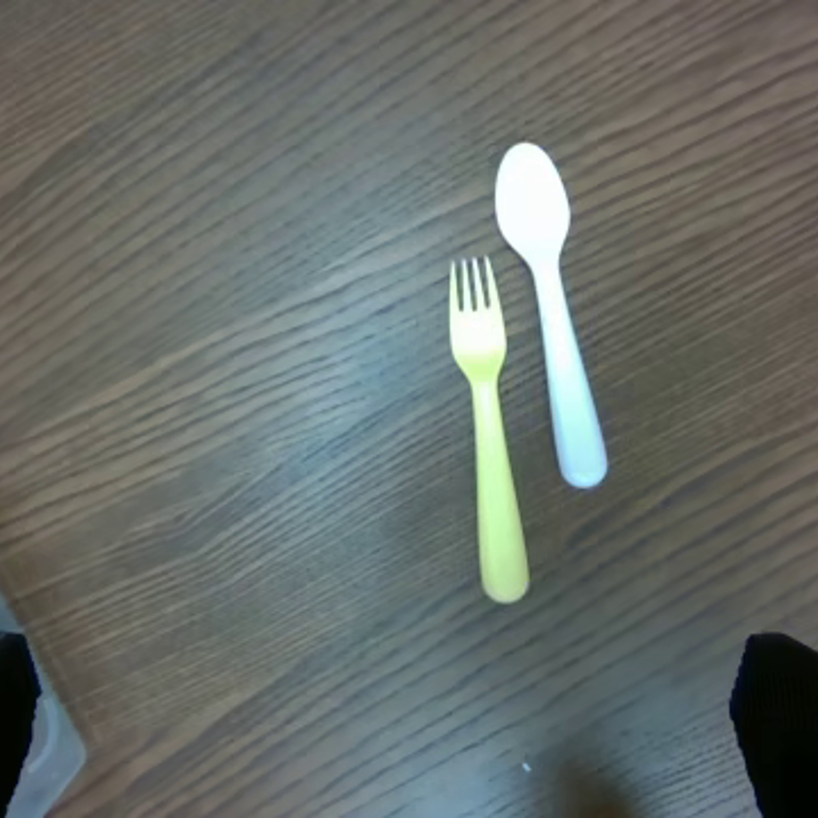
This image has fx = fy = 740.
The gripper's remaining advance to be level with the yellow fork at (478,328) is 0.261 metres.
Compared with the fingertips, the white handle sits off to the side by 0.091 metres to the right.
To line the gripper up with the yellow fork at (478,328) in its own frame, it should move 0.048 metres to the right and 0.040 metres down.
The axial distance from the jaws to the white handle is 0.239 metres.
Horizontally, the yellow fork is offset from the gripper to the right.
